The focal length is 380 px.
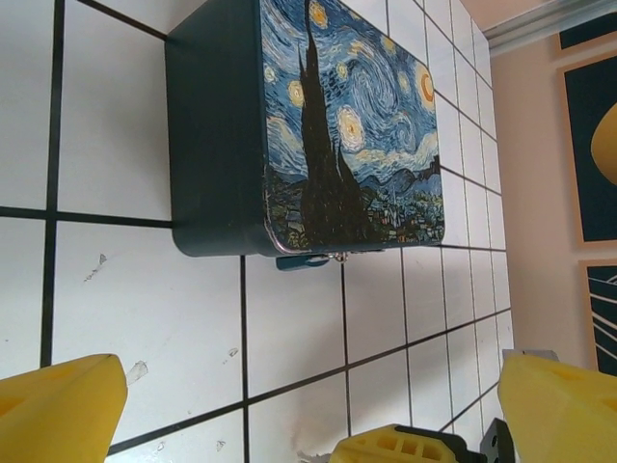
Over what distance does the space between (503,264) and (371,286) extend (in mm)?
428

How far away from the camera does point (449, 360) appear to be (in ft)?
1.449

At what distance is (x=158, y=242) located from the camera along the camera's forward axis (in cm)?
18.8

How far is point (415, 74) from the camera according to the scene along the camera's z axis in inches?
10.10

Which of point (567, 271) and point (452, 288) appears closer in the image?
point (452, 288)

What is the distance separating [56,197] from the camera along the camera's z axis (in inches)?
6.16

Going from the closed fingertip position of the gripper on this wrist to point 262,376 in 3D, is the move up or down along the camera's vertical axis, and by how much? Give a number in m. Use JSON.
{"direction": "down", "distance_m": 0.052}

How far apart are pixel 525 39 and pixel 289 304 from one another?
2.434 feet

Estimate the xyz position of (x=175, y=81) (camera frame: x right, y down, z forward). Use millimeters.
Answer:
(-66, -77, 192)

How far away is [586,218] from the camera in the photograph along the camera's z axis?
2.093 feet

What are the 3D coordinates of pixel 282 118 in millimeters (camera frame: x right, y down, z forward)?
(-10, -47, 155)

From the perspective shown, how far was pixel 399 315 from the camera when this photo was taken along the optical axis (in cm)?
36.3

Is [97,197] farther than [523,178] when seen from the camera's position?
No

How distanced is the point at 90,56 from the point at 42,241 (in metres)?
0.086

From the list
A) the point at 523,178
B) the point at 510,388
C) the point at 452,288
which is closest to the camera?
the point at 510,388

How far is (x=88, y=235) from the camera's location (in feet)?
0.539

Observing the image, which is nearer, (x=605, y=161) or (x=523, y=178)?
(x=605, y=161)

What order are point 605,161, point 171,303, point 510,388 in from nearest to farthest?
point 510,388
point 171,303
point 605,161

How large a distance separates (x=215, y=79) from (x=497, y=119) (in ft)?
2.342

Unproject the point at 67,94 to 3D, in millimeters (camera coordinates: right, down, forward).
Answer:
(-103, -60, 163)

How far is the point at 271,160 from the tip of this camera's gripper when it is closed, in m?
0.084

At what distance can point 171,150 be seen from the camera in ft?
0.640

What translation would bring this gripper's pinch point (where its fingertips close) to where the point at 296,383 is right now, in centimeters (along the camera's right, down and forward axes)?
(-0.8, 6.4, 15.7)

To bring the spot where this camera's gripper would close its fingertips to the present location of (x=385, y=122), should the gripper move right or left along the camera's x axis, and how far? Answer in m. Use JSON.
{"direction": "right", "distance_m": 0.044}

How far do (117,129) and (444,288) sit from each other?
1.270 feet

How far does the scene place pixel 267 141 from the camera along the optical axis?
0.485ft

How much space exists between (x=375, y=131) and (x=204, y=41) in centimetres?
9.7
